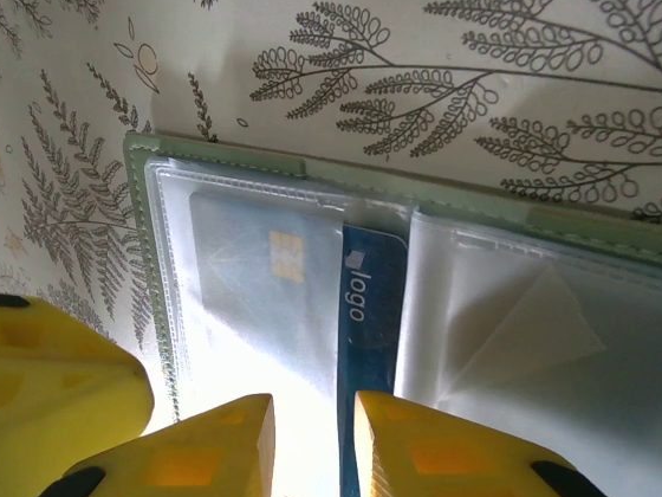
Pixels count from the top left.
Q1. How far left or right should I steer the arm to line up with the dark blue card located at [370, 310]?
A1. 1.1cm right.

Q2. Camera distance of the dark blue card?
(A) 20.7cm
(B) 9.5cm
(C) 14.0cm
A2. B

